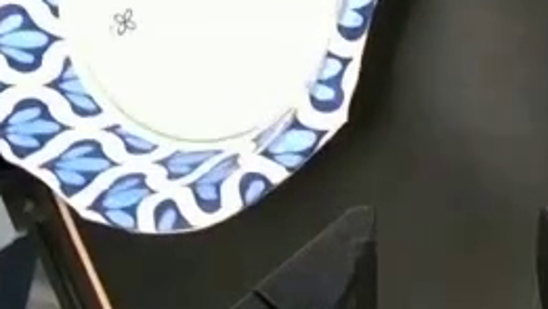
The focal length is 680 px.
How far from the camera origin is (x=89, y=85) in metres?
0.32

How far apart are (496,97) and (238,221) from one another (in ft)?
0.40

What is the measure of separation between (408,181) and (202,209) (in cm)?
8.0

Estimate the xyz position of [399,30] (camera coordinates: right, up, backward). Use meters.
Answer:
(0.051, 0.050, -0.271)

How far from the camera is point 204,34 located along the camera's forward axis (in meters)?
0.30

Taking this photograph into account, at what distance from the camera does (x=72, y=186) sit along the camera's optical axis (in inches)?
11.12

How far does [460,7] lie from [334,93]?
0.07 m

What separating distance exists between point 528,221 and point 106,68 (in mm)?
196

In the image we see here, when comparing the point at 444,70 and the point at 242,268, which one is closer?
the point at 444,70

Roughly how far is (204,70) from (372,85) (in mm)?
75

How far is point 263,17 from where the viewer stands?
0.956 ft

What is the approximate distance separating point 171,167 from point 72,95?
59 millimetres

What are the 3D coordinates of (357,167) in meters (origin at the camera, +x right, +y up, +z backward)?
(0.035, -0.005, -0.280)

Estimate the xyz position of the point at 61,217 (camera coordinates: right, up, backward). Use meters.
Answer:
(-0.096, -0.029, -0.345)

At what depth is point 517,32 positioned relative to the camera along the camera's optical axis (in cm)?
25.0

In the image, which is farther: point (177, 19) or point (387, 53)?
point (177, 19)

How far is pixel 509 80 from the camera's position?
25.2 cm

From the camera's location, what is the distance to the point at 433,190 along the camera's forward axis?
10.49 inches

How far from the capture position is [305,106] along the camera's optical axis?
0.24 metres

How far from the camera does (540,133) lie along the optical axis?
0.810 feet
